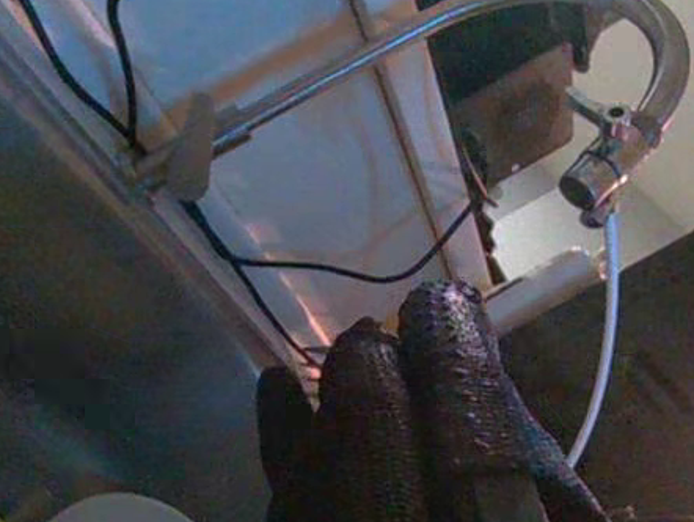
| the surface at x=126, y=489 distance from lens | 477 mm. |
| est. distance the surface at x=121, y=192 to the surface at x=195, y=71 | 101 mm. |
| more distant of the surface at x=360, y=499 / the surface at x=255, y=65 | The surface at x=255, y=65. |
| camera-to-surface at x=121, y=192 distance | 412 mm. |
